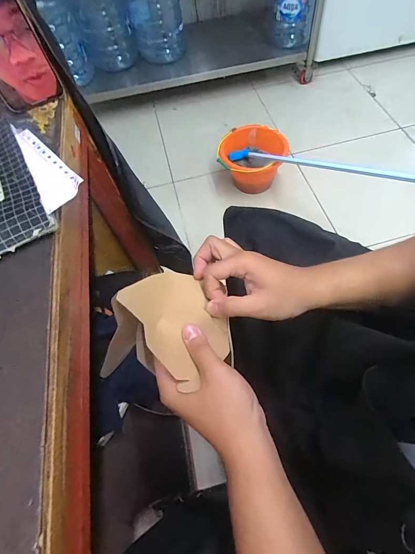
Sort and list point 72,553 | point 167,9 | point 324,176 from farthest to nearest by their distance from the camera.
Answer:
point 167,9 > point 324,176 > point 72,553

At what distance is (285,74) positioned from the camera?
1.67 m

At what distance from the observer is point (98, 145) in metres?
0.56

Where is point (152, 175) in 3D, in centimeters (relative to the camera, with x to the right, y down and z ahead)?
(-29.4, -56.3, 166.0)

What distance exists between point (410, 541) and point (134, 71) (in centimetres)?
187.5

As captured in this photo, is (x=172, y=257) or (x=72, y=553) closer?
(x=72, y=553)

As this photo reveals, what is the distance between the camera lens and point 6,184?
1.153 feet

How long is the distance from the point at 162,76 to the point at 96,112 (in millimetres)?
395

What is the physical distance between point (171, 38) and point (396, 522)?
1867 mm

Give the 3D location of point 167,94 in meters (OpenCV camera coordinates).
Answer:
(-0.210, -0.994, 1.609)

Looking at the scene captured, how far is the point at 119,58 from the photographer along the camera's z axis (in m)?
1.47

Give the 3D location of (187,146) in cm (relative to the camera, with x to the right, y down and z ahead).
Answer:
(-11.0, -75.7, 171.5)

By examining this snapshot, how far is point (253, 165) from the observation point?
1.32m

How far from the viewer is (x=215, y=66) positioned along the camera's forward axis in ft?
5.18

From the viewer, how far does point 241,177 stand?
1.35 metres

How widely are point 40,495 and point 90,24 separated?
1.75m

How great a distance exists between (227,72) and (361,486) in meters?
1.81

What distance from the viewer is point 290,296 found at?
1.075 ft

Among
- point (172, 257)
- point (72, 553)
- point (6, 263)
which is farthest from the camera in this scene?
point (172, 257)

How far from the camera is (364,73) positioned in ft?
5.46

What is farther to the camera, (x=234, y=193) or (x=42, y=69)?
(x=234, y=193)

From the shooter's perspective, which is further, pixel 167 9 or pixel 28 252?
pixel 167 9

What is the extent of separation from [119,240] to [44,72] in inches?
18.41
